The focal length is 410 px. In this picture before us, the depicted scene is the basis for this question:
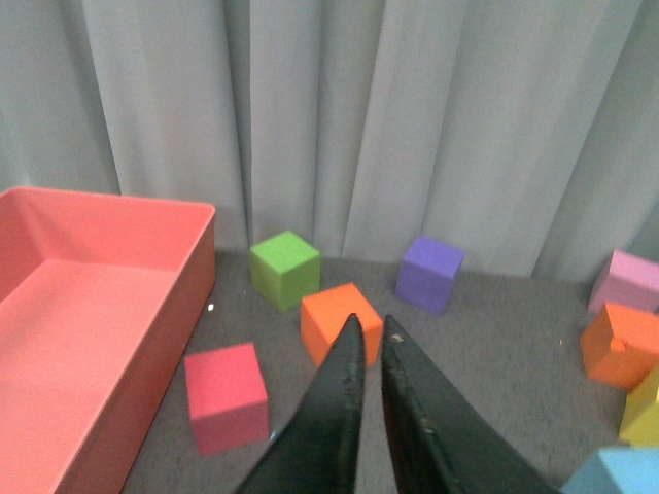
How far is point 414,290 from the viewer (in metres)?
0.50

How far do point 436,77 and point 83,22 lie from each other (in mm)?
390

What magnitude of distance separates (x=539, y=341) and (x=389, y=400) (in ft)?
1.49

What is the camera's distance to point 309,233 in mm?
566

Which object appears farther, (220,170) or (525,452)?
(220,170)

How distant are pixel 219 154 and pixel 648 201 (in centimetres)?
51.9

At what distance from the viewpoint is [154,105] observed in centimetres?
47.3

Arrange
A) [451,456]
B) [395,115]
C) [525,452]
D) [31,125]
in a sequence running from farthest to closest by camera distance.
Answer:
[31,125] > [395,115] > [525,452] > [451,456]

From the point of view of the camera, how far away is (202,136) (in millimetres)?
490

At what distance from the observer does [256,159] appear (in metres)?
0.49

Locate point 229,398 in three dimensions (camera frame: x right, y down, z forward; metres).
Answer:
(-0.077, 0.113, 0.318)

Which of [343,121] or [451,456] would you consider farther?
[343,121]

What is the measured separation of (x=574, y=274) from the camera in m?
0.57

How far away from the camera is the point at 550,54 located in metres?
0.41

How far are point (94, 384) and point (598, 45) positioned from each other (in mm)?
597

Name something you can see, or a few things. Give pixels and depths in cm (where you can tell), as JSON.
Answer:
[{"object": "blue block", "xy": [618, 472], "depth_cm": 22.6}, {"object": "orange cube", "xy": [338, 322]}]

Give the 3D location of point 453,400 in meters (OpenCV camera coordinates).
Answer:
(0.021, 0.025, 0.070)

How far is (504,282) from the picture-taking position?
0.56m
